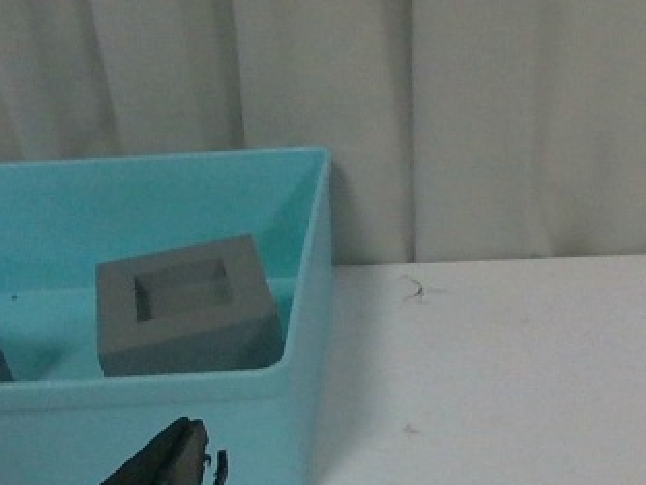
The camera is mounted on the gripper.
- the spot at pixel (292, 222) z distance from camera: 585 mm.
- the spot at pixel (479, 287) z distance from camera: 579 mm.
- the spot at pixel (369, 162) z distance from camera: 573 mm.
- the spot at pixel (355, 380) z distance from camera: 509 mm.
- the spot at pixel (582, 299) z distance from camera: 554 mm.
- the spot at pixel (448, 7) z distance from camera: 494 mm.
